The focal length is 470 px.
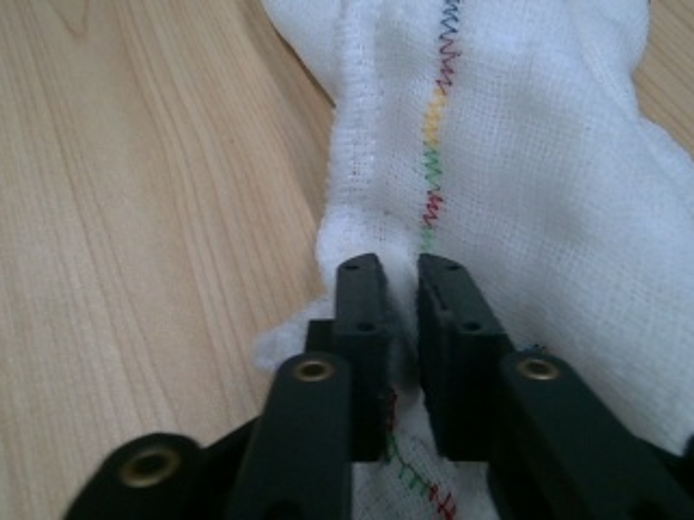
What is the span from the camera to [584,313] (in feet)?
0.255

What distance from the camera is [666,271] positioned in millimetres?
74

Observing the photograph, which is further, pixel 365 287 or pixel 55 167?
pixel 55 167

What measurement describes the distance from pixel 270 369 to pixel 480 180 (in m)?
0.063

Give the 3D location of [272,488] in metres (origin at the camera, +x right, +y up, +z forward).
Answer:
(-0.008, -0.024, 0.049)

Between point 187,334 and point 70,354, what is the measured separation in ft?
0.086

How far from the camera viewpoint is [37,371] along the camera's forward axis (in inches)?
4.22

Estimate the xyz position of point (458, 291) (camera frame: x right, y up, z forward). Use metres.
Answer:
(0.020, -0.006, 0.082)

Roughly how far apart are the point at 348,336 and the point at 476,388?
0.022 m

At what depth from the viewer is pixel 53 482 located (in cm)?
9.9

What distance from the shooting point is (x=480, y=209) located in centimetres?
9.6

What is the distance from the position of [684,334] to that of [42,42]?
0.594ft

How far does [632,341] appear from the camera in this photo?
0.238 feet

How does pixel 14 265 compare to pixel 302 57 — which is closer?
pixel 14 265

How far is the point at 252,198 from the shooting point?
130 mm

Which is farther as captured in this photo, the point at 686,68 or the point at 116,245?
the point at 686,68

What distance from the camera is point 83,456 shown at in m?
0.101
